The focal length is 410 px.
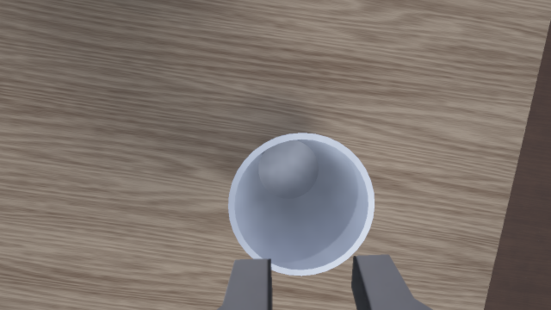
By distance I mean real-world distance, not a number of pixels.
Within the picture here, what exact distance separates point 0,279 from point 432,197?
0.33m

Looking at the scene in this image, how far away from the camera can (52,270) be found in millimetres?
305

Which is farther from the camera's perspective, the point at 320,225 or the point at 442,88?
the point at 442,88

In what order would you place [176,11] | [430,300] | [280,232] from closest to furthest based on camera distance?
[280,232]
[176,11]
[430,300]

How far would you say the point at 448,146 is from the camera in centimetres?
30.2

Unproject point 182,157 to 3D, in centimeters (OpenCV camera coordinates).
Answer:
(-6.7, 0.2, 29.7)

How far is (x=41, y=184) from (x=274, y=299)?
190 mm

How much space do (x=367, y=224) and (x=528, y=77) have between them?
7.49 inches

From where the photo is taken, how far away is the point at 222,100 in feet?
0.96

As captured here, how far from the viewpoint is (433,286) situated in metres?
0.32

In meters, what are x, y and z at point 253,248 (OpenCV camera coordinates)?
(-0.011, 0.046, 0.202)

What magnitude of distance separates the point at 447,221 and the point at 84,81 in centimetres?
28.1

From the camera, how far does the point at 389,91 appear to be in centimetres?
29.5

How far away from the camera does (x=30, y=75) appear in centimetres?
28.5

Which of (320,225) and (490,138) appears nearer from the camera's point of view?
(320,225)

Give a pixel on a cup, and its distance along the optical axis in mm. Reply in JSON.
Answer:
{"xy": [301, 203], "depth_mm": 285}

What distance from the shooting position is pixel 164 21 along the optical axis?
0.28 meters

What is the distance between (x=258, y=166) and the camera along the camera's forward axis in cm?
29.5
